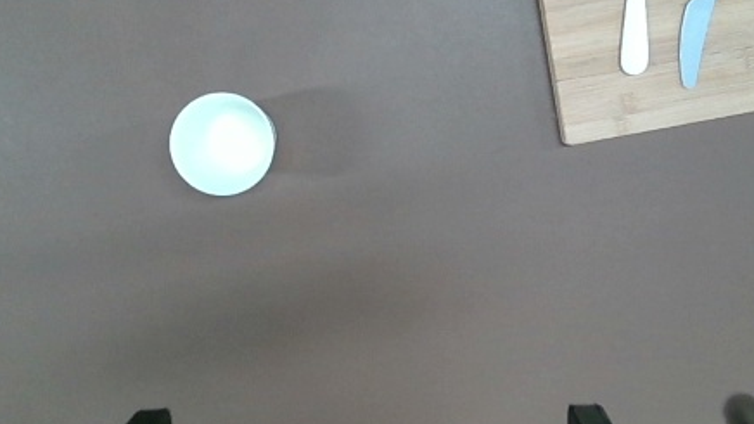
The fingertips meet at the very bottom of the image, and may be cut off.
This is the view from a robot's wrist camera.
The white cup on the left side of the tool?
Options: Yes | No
Yes
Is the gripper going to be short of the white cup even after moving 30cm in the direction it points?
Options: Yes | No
Yes
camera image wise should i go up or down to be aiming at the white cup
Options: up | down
up
